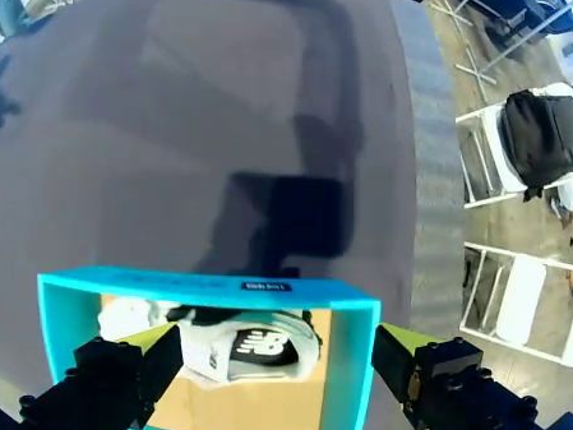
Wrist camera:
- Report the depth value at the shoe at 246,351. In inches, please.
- Approximately 11.8 inches
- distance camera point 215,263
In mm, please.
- Approximately 358 millimeters
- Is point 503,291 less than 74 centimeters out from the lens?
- No
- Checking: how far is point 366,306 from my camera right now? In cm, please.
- Approximately 23.3 centimeters
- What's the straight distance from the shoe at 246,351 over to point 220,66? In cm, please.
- Approximately 42.4 centimeters
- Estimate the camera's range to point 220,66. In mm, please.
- Approximately 386 millimeters
